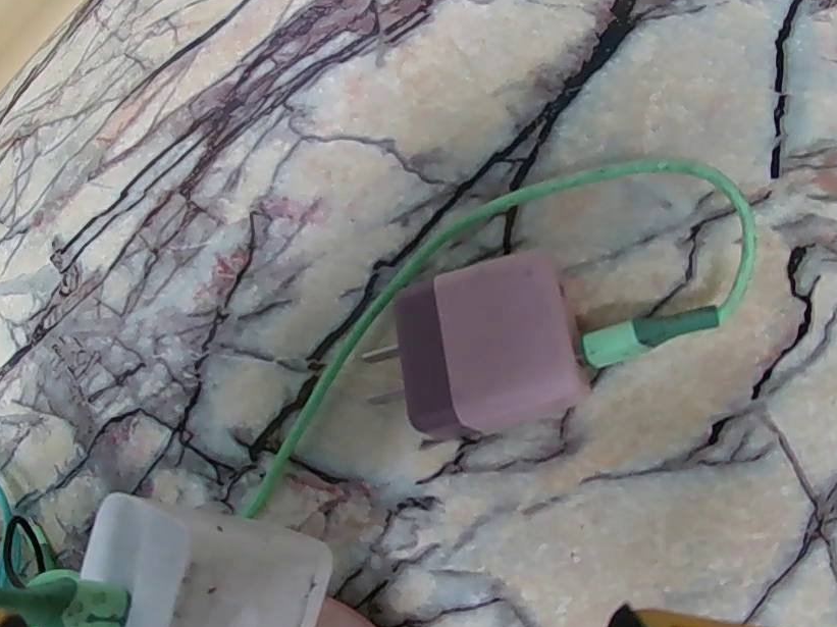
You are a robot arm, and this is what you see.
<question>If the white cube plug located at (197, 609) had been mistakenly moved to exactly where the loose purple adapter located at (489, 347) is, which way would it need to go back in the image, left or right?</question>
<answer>left</answer>
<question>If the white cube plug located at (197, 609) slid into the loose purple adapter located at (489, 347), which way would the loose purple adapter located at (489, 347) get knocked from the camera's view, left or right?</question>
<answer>right</answer>
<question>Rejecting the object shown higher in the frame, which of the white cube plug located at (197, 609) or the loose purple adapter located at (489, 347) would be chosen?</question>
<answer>the white cube plug</answer>
